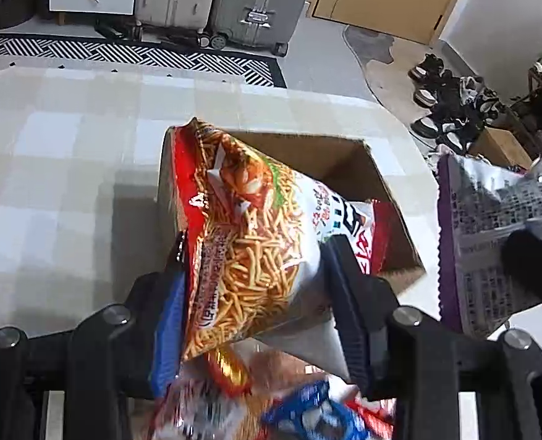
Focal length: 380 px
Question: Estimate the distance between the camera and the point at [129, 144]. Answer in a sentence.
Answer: The range from the camera to the point at [129, 144] is 20.5 inches.

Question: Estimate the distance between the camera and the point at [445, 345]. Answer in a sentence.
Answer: The range from the camera to the point at [445, 345] is 2.8 inches.

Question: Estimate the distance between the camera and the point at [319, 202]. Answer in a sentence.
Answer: The range from the camera to the point at [319, 202] is 5.2 inches.

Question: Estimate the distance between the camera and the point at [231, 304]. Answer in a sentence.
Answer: The range from the camera to the point at [231, 304] is 4.2 inches.

